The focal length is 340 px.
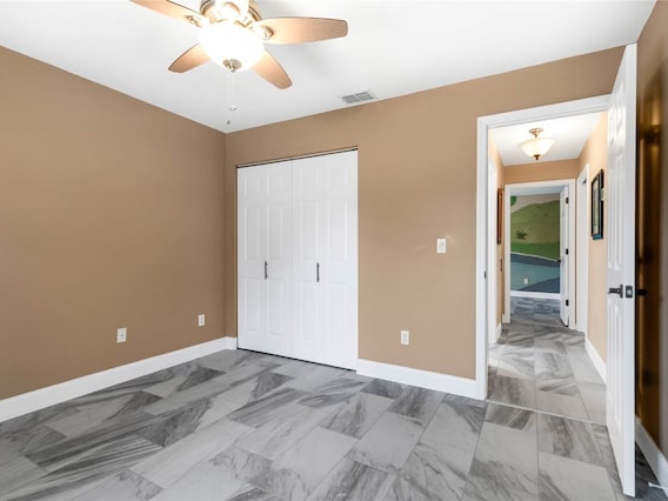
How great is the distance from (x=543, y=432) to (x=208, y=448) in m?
2.13

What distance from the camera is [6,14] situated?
207 cm

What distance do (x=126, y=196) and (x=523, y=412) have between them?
373 cm

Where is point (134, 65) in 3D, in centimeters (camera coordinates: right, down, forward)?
(-151, -140, 263)

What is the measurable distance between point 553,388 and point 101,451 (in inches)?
132

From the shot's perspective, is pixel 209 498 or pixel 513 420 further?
pixel 513 420

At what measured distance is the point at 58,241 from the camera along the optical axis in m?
2.68

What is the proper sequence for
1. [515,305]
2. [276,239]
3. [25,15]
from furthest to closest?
1. [515,305]
2. [276,239]
3. [25,15]

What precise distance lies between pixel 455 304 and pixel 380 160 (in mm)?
1436

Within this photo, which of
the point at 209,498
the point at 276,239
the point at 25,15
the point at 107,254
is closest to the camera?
the point at 209,498

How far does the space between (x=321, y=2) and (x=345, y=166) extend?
157 centimetres

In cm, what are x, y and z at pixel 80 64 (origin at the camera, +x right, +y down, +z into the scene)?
(-190, -140, 261)

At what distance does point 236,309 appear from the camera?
4093 mm

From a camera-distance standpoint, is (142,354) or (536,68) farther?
(142,354)

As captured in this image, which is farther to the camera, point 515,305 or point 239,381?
point 515,305

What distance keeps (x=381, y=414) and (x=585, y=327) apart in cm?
363

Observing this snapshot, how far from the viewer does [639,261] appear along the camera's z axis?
2056 millimetres

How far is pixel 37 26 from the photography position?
2.18m

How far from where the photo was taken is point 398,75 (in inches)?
105

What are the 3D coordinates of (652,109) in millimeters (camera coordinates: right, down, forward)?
(1779, -786, 1863)

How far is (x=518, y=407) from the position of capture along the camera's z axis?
2550 millimetres

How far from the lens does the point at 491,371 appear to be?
10.9 feet

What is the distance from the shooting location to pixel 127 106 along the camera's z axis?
3140 mm
